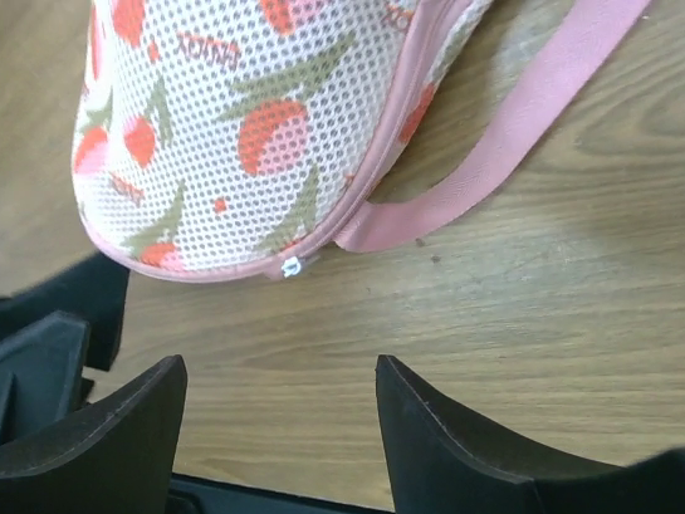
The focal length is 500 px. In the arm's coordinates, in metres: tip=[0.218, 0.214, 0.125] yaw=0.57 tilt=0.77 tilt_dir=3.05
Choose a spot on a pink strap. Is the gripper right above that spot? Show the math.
Pink strap: at (595, 25)
Spot straight below the gripper: (430, 264)
Error right in the picture ≈ 0.049 m
Error up in the picture ≈ 0.095 m
Picture right, in the arm's axes = (cos(yaw), sin(yaw)) = (cos(0.57), sin(0.57)) = (0.842, 0.540)
Picture up, in the arm's axes = (-sin(yaw), cos(yaw)) = (-0.540, 0.842)
Move = error right · picture right + error up · picture up = 0.049 · (0.842, 0.540) + 0.095 · (-0.540, 0.842) = (-0.010, 0.106) m
Target = tip + move = (0.218, 0.214) + (-0.010, 0.106) = (0.208, 0.320) m
Distance to move = √((-0.010)² + 0.106²) = 0.106 m
Lined up (within 0.02 m)? 0.106 ≥ 0.02, so no
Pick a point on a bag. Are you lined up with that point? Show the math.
Bag: at (240, 128)
Spot straight below the gripper: (430, 264)
Error right in the picture ≈ -0.039 m
Error up in the picture ≈ 0.064 m
Picture right, in the arm's axes = (cos(yaw), sin(yaw)) = (cos(0.57), sin(0.57)) = (0.842, 0.540)
Picture up, in the arm's axes = (-sin(yaw), cos(yaw)) = (-0.540, 0.842)
Move = error right · picture right + error up · picture up = -0.039 · (0.842, 0.540) + 0.064 · (-0.540, 0.842) = (-0.067, 0.033) m
Target = tip + move = (0.218, 0.214) + (-0.067, 0.033) = (0.151, 0.247) m
Distance to move = √((-0.067)² + 0.033²) = 0.075 m
Lined up (within 0.02 m)? 0.075 ≥ 0.02, so no
